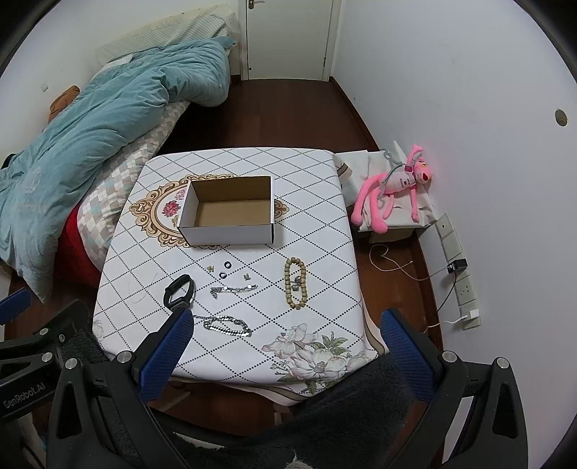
camera-to-pixel x=149, y=367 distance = 6 cm
pixel x=149, y=367 to pixel x=438, y=187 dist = 98 cm
closer: pixel x=135, y=302 or pixel x=426, y=95 = Pixel x=135, y=302
